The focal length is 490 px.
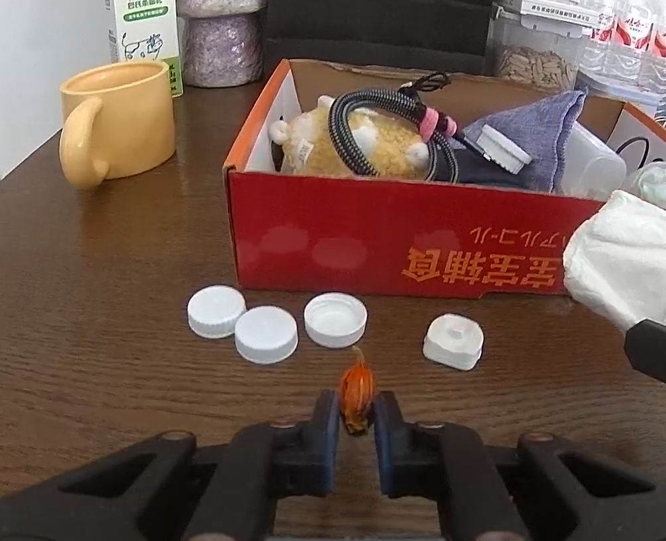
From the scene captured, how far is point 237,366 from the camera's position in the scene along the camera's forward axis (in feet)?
0.723

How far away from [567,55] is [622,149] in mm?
181

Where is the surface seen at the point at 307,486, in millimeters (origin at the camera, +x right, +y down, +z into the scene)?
(-5, 42, 91)

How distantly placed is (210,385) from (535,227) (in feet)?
0.561

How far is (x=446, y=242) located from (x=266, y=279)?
9.4cm

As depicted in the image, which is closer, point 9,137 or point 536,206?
point 536,206

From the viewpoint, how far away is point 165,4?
1.537 feet

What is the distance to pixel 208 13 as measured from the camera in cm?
49.5

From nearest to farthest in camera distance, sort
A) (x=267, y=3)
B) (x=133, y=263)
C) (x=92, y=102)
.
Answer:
(x=133, y=263)
(x=92, y=102)
(x=267, y=3)

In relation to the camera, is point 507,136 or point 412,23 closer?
point 507,136

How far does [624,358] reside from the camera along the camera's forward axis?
22.7cm

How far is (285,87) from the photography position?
0.365 m

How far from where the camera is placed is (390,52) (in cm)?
52.7

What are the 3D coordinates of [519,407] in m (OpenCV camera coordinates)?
(0.083, 0.061, 0.205)

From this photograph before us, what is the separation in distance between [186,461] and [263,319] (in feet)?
0.487

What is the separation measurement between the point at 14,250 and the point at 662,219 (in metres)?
0.372

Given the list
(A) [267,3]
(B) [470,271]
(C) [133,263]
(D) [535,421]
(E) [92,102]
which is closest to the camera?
(D) [535,421]

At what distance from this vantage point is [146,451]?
0.086 m

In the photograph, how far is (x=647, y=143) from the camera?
36.0 cm

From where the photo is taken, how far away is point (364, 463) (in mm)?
182

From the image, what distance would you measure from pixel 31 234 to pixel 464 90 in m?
0.368

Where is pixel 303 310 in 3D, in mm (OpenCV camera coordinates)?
(-15, 20, 250)
